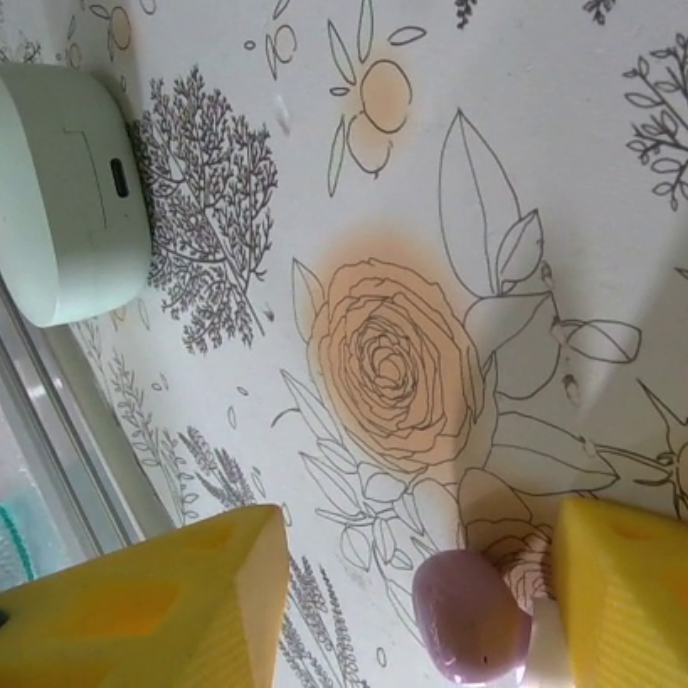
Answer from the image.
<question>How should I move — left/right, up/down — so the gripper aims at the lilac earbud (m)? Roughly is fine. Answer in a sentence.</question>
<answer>In the plane perpendicular to the gripper's axis, the tool must move to align with the lilac earbud by 0.01 metres right and 0.01 metres down.</answer>
